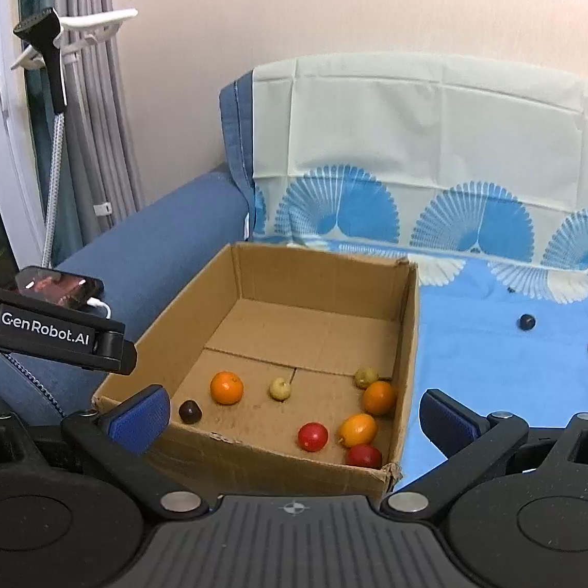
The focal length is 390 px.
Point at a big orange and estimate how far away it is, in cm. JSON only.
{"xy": [226, 386], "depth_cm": 43.0}
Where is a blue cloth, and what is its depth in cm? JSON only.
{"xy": [145, 258], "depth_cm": 52.7}
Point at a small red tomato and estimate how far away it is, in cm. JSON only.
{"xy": [312, 437], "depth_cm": 37.1}
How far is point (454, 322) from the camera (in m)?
0.588
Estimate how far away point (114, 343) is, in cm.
13.4
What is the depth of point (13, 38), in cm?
67.2
